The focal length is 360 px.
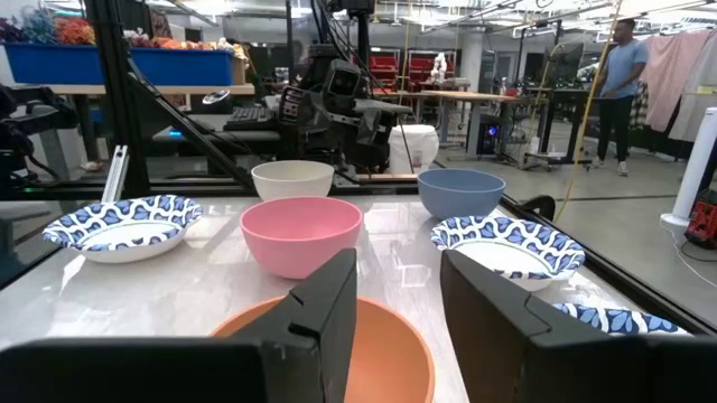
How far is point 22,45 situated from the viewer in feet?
7.13

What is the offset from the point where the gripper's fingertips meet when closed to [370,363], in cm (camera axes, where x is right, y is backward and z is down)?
(-0.5, -16.0, 10.1)

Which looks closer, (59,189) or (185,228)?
(185,228)

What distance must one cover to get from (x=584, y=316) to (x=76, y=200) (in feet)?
2.99

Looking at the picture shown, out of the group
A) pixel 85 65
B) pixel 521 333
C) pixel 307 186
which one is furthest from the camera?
pixel 85 65

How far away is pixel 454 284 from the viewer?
0.09 m

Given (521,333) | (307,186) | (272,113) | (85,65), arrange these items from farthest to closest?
(85,65) → (272,113) → (307,186) → (521,333)

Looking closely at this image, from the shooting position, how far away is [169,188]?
2.589 ft

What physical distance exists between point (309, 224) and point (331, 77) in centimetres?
24.7

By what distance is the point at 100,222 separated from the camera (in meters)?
0.55

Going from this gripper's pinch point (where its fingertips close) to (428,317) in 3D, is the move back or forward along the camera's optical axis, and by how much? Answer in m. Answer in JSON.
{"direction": "forward", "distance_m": 0.282}

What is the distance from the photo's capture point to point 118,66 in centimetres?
67.0

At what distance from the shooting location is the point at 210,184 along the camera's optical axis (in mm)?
811

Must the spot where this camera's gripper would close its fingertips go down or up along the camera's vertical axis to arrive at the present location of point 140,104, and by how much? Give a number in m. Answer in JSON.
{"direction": "up", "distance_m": 0.216}

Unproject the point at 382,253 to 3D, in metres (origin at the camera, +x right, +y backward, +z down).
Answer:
(0.028, -0.534, 0.074)

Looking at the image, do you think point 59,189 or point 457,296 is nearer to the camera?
point 457,296

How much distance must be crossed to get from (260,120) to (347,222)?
842 mm

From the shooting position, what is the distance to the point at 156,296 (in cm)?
41.9

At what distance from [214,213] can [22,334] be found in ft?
1.15

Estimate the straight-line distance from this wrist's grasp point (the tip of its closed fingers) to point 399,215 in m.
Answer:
0.57

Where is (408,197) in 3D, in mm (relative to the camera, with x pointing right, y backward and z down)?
(97, -781, -13)

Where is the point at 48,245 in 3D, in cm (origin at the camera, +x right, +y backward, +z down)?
(-45.4, -51.6, 6.1)

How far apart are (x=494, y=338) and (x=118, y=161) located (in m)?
0.79

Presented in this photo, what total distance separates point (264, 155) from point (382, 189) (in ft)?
1.73

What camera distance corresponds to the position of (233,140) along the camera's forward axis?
1141 mm

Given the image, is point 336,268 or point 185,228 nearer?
point 336,268

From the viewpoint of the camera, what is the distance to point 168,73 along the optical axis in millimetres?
2442
